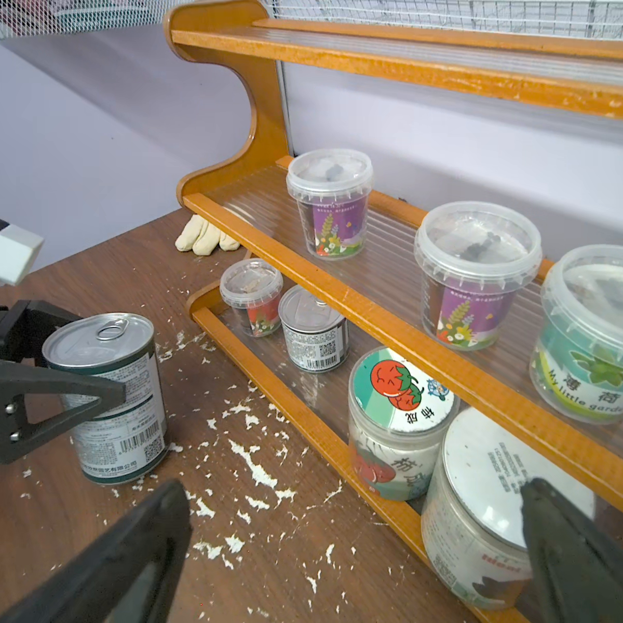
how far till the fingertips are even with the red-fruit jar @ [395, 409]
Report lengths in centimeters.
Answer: 13
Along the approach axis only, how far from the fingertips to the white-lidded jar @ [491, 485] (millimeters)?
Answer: 71
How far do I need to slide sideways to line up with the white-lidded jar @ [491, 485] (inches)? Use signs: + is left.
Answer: -3
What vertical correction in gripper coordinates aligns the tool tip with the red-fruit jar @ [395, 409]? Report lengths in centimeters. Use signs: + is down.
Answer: 8
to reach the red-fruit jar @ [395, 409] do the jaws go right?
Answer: yes
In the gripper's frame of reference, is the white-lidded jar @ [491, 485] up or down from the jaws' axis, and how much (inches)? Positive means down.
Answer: 3
